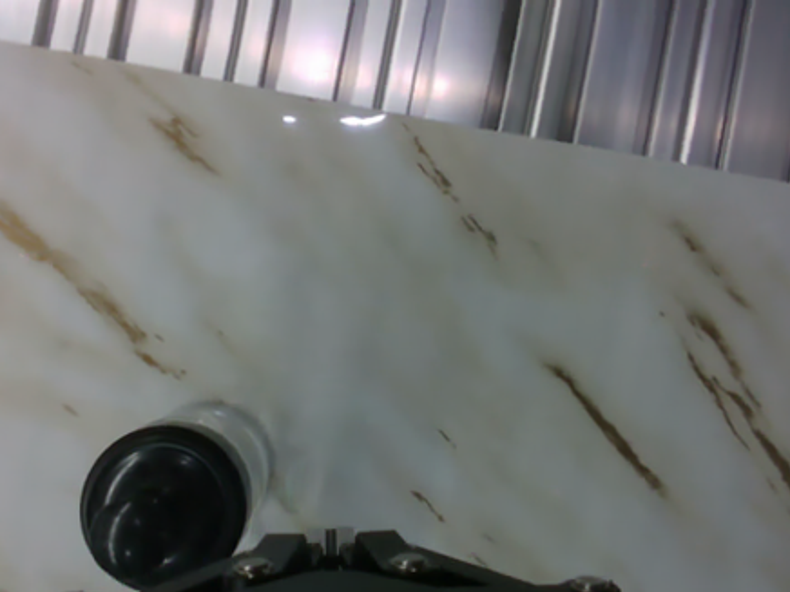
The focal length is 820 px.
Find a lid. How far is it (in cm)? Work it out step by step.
Location: (165, 504)
Opposite edges: (84, 532), (238, 472)
Apparent size = sqrt((238 - 84)^2 + (532 - 472)^2) = 165 px
Real size ≈ 6.2 cm
Depth = focal length * real size / apparent size = 820 * 6.2 / 165 = 30.8 cm
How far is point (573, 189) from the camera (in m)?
0.43
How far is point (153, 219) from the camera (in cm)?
42.9
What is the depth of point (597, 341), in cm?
43.1
